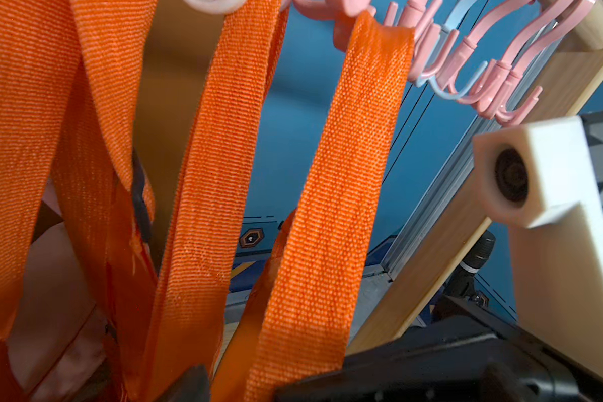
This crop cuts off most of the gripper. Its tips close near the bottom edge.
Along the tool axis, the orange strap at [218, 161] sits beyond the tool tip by 6.6 cm.
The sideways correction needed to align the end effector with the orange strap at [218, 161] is 5.3 cm to the left.
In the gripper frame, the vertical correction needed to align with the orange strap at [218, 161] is 3.6 cm up.
